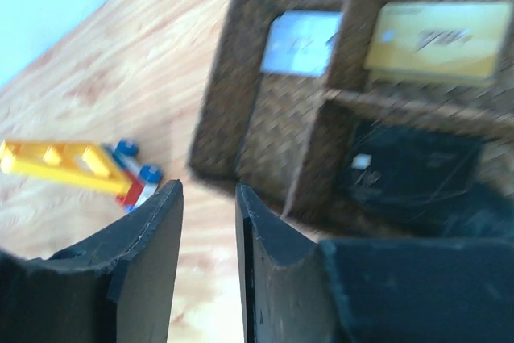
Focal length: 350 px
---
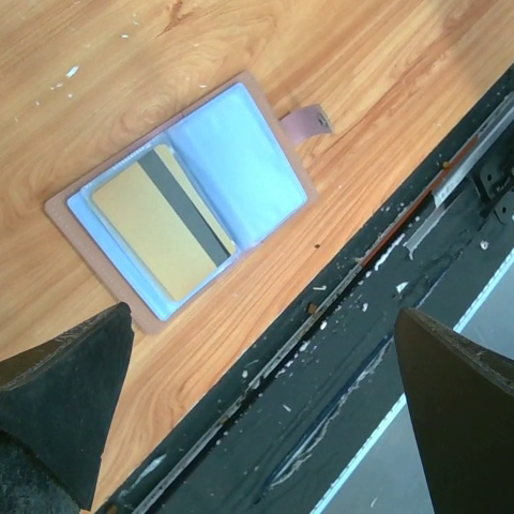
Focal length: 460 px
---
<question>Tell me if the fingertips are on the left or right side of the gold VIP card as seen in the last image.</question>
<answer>right</answer>
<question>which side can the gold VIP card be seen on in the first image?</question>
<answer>right</answer>
